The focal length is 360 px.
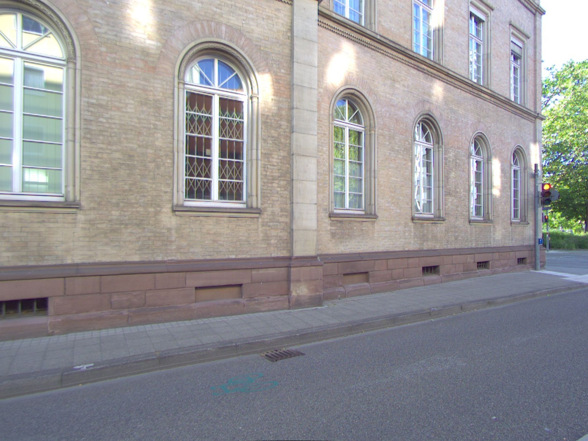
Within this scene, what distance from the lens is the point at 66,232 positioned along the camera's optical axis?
5.24 m

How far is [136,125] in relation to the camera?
5.73m

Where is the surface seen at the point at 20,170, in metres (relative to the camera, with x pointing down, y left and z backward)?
(-0.74, 4.21, -5.58)

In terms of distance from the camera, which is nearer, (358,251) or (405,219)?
(358,251)

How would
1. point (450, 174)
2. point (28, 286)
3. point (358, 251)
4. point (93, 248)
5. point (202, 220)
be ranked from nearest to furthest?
1. point (28, 286)
2. point (93, 248)
3. point (202, 220)
4. point (358, 251)
5. point (450, 174)

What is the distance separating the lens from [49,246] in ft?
16.9

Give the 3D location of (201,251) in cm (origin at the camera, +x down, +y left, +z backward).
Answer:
(51, 157, -614)

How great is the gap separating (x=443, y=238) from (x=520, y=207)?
585cm

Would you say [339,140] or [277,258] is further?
[339,140]

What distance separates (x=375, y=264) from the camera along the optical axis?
28.5 feet

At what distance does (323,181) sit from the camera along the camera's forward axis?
7.83 m

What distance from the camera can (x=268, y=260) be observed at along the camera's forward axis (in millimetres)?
6763

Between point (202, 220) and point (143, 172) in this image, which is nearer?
point (143, 172)

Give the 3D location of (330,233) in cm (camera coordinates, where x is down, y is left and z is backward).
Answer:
(27, -82, -794)

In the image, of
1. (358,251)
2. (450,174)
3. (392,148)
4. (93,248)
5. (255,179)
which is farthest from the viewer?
(450,174)

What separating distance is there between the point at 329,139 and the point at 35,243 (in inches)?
221

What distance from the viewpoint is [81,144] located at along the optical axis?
5.35 meters

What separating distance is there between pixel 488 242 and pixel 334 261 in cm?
736

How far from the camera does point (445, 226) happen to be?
35.3 ft

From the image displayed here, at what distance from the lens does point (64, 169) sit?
5250 millimetres

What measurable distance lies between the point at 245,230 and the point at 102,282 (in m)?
2.40

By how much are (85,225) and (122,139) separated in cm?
138

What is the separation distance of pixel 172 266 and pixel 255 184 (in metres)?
2.03
